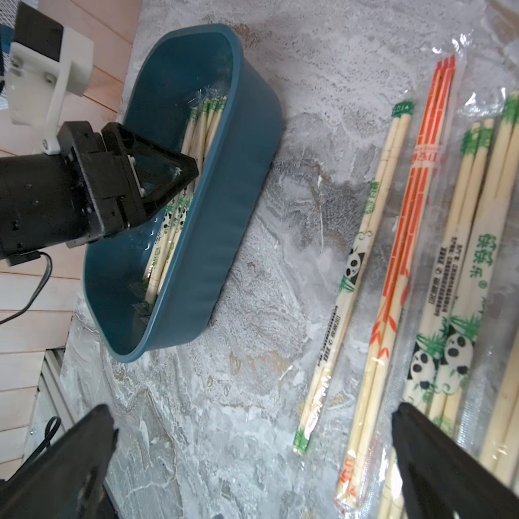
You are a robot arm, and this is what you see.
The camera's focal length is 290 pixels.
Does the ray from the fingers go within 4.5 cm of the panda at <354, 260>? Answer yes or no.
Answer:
No.
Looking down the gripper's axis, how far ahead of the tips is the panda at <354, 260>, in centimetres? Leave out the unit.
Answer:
9.0
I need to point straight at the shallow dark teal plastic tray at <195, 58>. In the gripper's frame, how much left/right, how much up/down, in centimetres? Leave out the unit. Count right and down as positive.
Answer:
[-5.7, -11.9]
